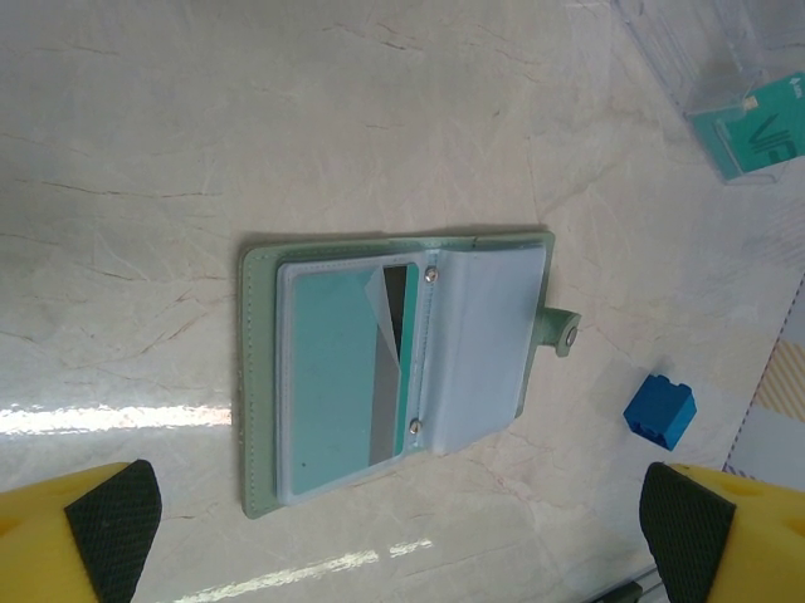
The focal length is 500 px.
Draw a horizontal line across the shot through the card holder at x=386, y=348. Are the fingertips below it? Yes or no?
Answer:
yes
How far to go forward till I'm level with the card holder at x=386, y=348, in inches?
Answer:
3.9 in
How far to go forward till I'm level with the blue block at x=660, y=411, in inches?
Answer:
8.5 in
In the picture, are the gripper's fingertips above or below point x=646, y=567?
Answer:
above
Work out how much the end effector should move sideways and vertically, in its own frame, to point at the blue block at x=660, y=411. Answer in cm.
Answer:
right 19.2 cm, then down 15.4 cm
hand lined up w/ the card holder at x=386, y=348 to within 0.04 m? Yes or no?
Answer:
yes
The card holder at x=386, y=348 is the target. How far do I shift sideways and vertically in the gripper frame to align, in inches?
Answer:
left 0.2 in, then down 1.1 in
